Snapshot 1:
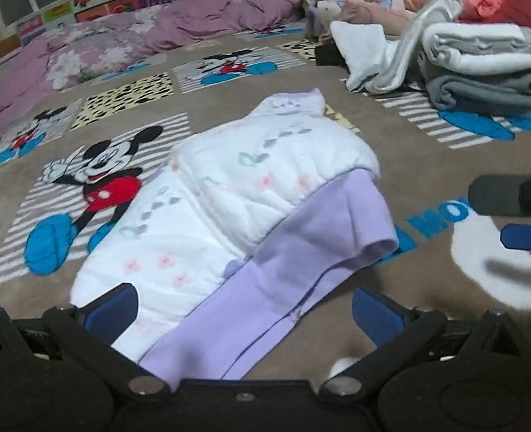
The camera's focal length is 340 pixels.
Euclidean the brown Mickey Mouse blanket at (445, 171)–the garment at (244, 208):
25 cm
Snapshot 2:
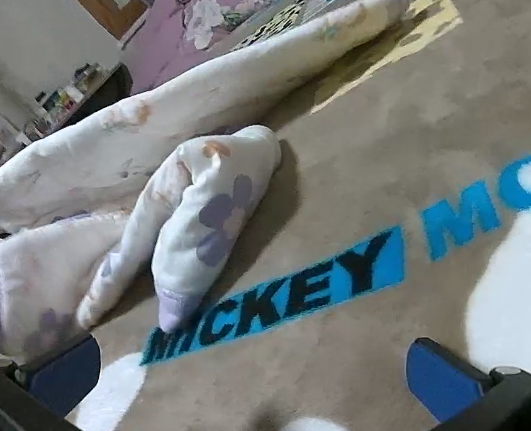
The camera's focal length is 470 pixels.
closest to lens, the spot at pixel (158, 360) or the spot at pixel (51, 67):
The spot at pixel (158, 360)
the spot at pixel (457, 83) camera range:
24 cm
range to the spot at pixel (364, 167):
25 cm
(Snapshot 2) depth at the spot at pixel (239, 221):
27 cm
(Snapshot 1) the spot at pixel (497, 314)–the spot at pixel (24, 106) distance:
154 cm
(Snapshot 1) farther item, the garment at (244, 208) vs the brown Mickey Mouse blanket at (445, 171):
The brown Mickey Mouse blanket
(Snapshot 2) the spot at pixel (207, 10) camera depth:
142 cm
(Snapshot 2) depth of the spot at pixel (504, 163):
17 cm
